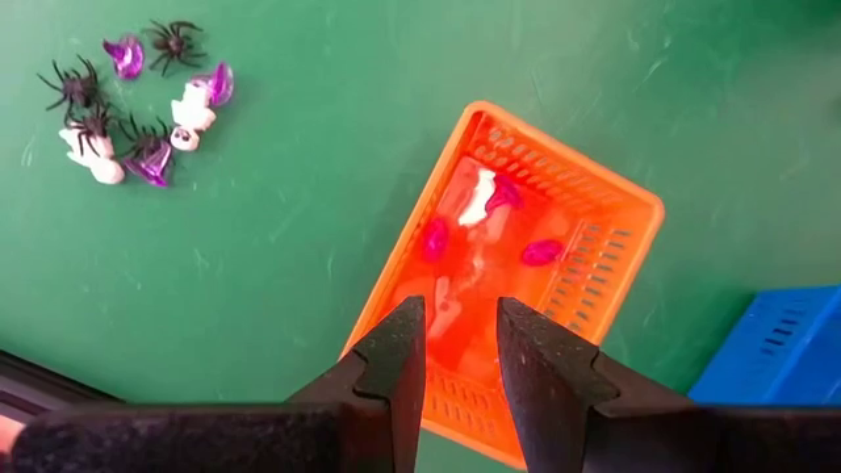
Operator: If the gripper had to move its fingertip point to the tiny black plastic spider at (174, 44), what x, y, z displacement in meters along the camera axes (x right, y down, z forward) would that be?
Robot: (-0.149, -0.128, 0.125)
Operator: What move, in meters along the camera axes (x right, y down, z forward), would bring the gripper's fingertips exactly to the small purple trinket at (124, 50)?
Robot: (-0.175, -0.124, 0.122)
